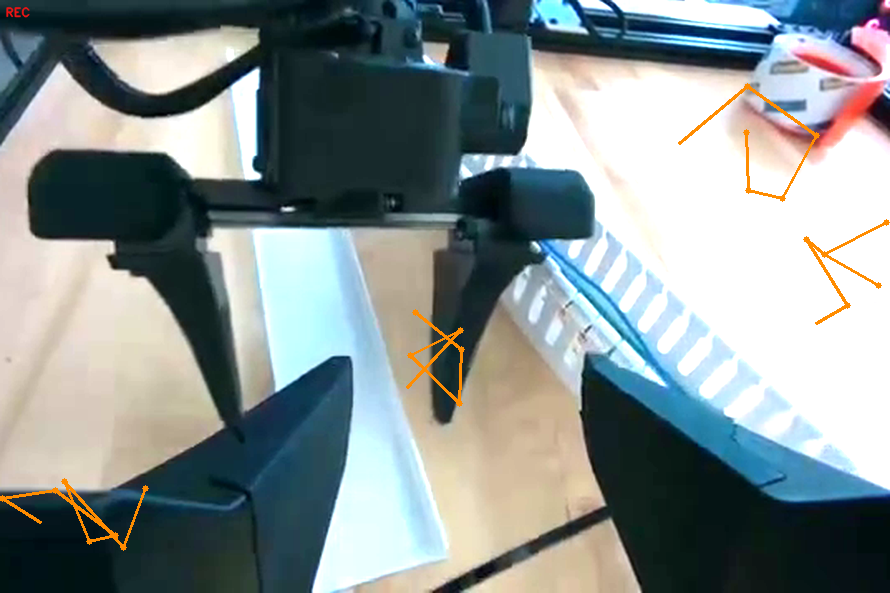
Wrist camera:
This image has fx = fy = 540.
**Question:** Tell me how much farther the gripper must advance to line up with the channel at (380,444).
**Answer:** 90 mm.

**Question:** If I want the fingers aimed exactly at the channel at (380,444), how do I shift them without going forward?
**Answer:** Left 32 mm; down 80 mm.

